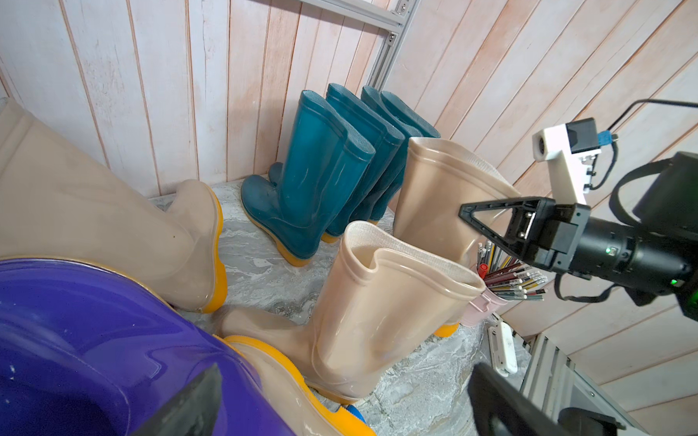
Determine whether the point at (268, 397) is positioned at a distance of less than 580 millimetres from the camera.
(A) No
(B) Yes

B

Estimate the camera's range to the point at (416, 234).
(A) 360 millimetres
(B) 1307 millimetres
(C) 686 millimetres

A

Which one is closer up, the point at (343, 132) or the point at (544, 113)?
(A) the point at (544, 113)
(B) the point at (343, 132)

B

I'd like the distance from the camera to the point at (527, 281).
(A) 264 millimetres
(B) 79 millimetres
(C) 481 millimetres
(D) 145 millimetres

C

